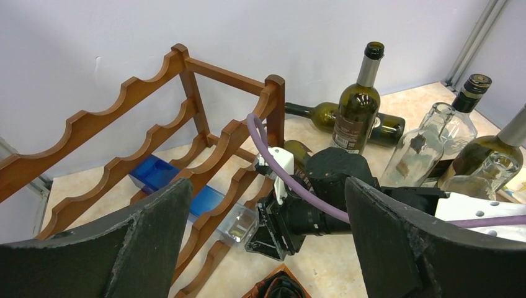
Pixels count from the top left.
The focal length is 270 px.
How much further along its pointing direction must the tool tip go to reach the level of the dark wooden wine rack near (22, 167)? 11.5 centimeters.
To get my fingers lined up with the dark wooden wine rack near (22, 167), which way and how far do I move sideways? Left 30.9 centimeters.
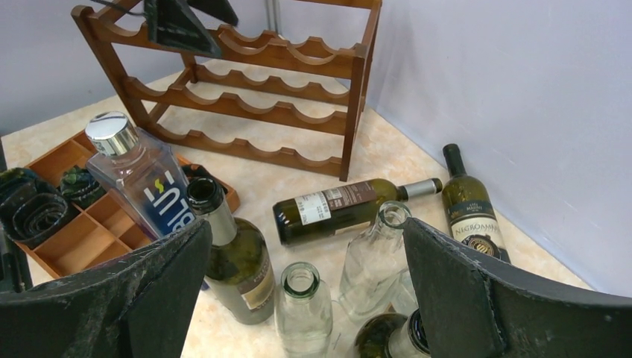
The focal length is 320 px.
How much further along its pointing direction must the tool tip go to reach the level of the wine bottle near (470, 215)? 19.7 centimeters.
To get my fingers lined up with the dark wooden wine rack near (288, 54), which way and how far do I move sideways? Left 3.2 centimeters.
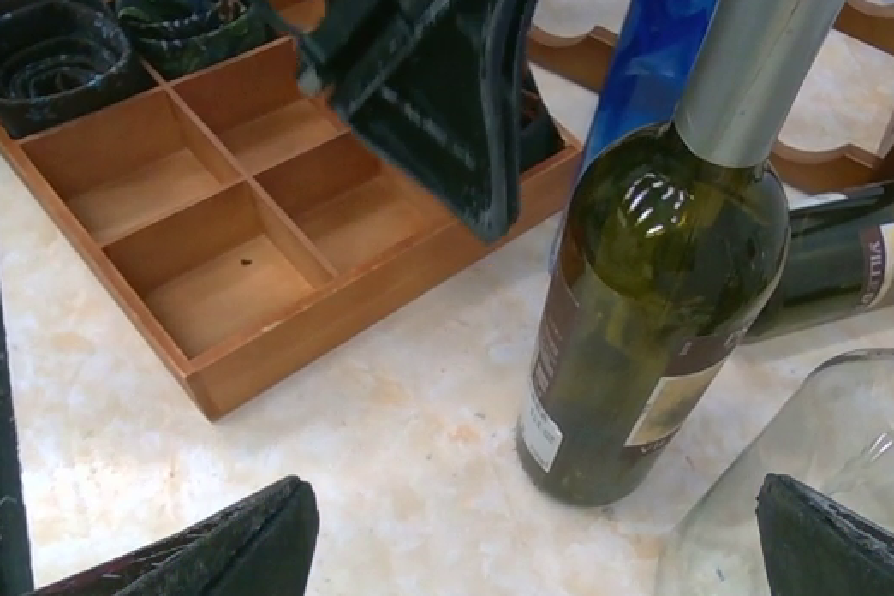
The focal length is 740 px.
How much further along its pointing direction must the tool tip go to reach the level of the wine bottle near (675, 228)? 9.8 centimeters.
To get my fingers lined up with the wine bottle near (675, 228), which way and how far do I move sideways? Right 3.9 centimeters.
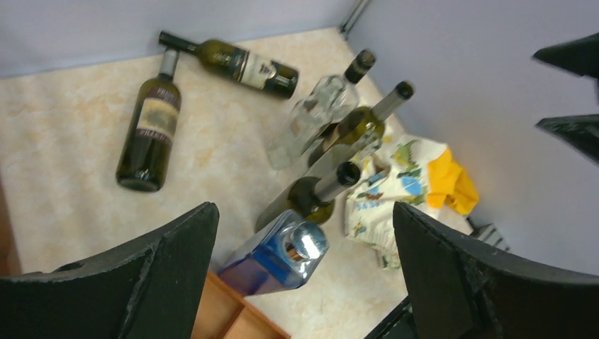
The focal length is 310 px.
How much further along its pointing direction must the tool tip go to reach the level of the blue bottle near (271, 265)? 4.4 centimeters.
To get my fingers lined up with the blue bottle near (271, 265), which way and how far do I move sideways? Left 3.4 centimeters.
